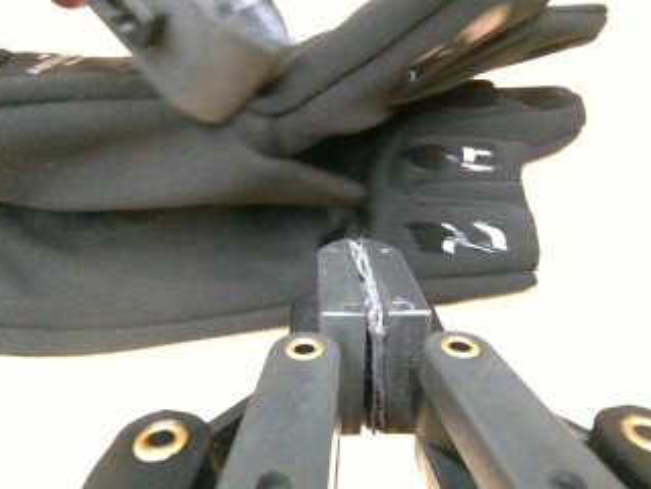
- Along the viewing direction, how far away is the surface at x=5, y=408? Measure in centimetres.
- 13.4 cm.
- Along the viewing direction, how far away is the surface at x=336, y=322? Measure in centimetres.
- 7.4 cm.
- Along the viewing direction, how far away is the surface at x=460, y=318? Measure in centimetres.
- 14.7 cm.
